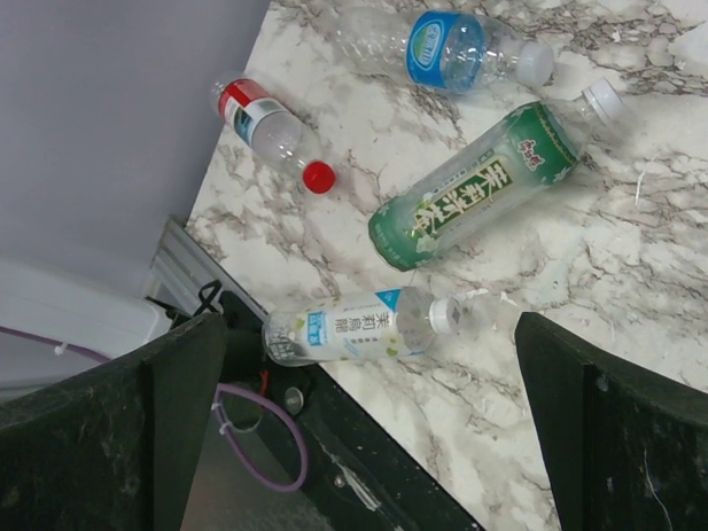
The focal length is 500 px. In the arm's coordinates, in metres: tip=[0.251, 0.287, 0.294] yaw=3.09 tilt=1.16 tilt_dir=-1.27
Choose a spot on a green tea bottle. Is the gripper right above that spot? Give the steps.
Green tea bottle: at (520, 158)
Going straight down, the gripper lands at: (611, 330)
Gap right in the picture: about -0.037 m
Gap up in the picture: about 0.122 m
Picture right, in the arm's axes = (cos(yaw), sin(yaw)) = (cos(3.09), sin(3.09)) = (-0.999, 0.052)
Picture up, in the arm's axes = (-sin(yaw), cos(yaw)) = (-0.052, -0.999)
Move = gap right * picture right + gap up * picture up = -0.037 * (-0.999, 0.052) + 0.122 * (-0.052, -0.999) = (0.031, -0.124) m
Target = tip + move = (0.251, 0.287) + (0.031, -0.124) = (0.282, 0.163) m
Distance to move = sqrt(0.031^2 + (-0.124)^2) = 0.128 m
Lined up (within 0.02 m)? 0.128 >= 0.02, so no
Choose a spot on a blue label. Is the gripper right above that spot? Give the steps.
Blue label: at (317, 318)
Going straight down, the gripper lands at: (611, 330)
Gap right in the picture: about -0.245 m
Gap up in the picture: about 0.014 m
Picture right, in the arm's axes = (cos(yaw), sin(yaw)) = (cos(3.09), sin(3.09)) = (-0.999, 0.052)
Picture up, in the arm's axes = (-sin(yaw), cos(yaw)) = (-0.052, -0.999)
Move = gap right * picture right + gap up * picture up = -0.245 * (-0.999, 0.052) + 0.014 * (-0.052, -0.999) = (0.244, -0.027) m
Target = tip + move = (0.251, 0.287) + (0.244, -0.027) = (0.495, 0.260) m
Distance to move = sqrt(0.244^2 + (-0.027)^2) = 0.245 m
Lined up (within 0.02 m)? 0.245 >= 0.02, so no
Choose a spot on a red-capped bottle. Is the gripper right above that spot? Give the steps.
Red-capped bottle: at (273, 132)
Going straight down, the gripper lands at: (611, 330)
Gap right in the picture: about -0.320 m
Gap up in the picture: about 0.220 m
Picture right, in the arm's axes = (cos(yaw), sin(yaw)) = (cos(3.09), sin(3.09)) = (-0.999, 0.052)
Picture up, in the arm's axes = (-sin(yaw), cos(yaw)) = (-0.052, -0.999)
Move = gap right * picture right + gap up * picture up = -0.320 * (-0.999, 0.052) + 0.220 * (-0.052, -0.999) = (0.308, -0.236) m
Target = tip + move = (0.251, 0.287) + (0.308, -0.236) = (0.559, 0.051) m
Distance to move = sqrt(0.308^2 + (-0.236)^2) = 0.388 m
Lined up (within 0.02 m)? 0.388 >= 0.02, so no
